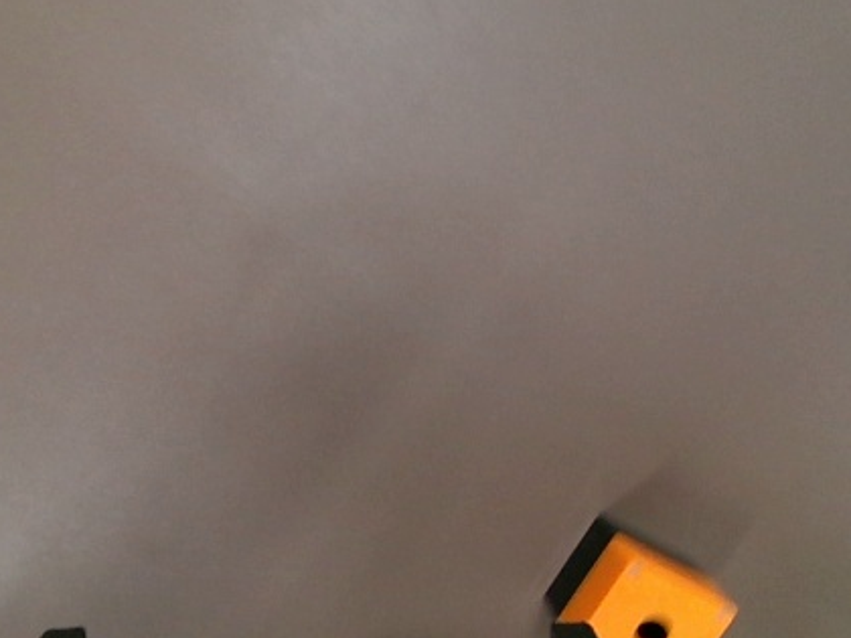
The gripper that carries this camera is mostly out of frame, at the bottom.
Check: the orange box at (647, 616) lies to the left of the end effector? Answer yes or no.

No.

How far in front of the end effector tip, along its axis, is the orange box at (647, 616)? No need to be exact.

28 cm ahead.

